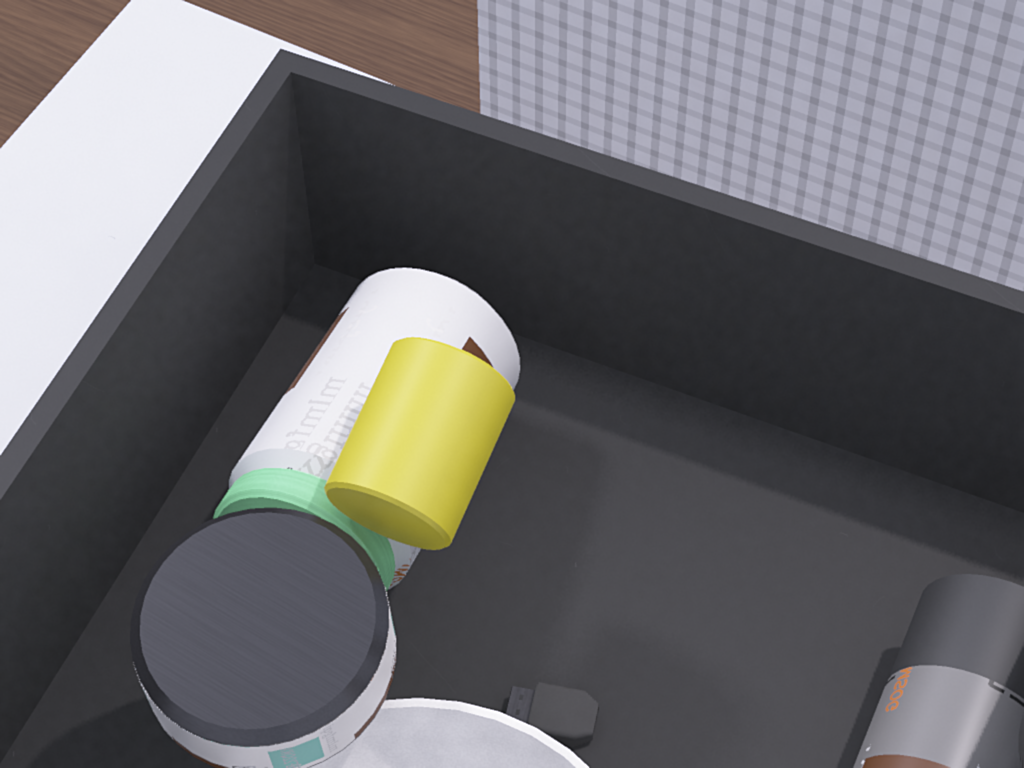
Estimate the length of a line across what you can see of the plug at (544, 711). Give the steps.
Actual size: about 3.3 cm
Edges: (508, 703), (595, 722)
Size in the image = sqrt((595 - 508)^2 + (722 - 703)^2) = 89 px
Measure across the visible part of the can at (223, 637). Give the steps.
Actual size: about 8.6 cm
Edges: (130, 637), (395, 637)
Size in the image = 395 - 130 = 265 px
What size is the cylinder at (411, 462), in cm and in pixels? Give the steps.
Actual size: about 7.1 cm
Edges: (378, 533), (464, 351)
Size in the image = sqrt((464 - 378)^2 + (533 - 351)^2) = 201 px
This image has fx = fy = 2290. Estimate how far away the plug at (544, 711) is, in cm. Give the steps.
Depth = focal length * actual size / size in the image = 2290 * 3.3 / 89 = 84.9 cm
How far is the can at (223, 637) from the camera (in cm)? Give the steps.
Depth = focal length * actual size / size in the image = 2290 * 8.6 / 265 = 74.3 cm
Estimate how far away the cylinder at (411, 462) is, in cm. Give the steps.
Depth = focal length * actual size / size in the image = 2290 * 7.1 / 201 = 80.9 cm
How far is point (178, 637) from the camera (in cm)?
74.1
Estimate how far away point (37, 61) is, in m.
2.06
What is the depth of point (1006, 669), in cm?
78.4
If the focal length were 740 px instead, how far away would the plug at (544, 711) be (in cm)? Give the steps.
Depth = focal length * actual size / size in the image = 740 * 3.3 / 89 = 27.4 cm
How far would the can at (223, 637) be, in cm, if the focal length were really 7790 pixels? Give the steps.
Depth = focal length * actual size / size in the image = 7790 * 8.6 / 265 = 252.8 cm
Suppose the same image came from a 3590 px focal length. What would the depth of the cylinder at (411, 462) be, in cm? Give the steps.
Depth = focal length * actual size / size in the image = 3590 * 7.1 / 201 = 126.8 cm
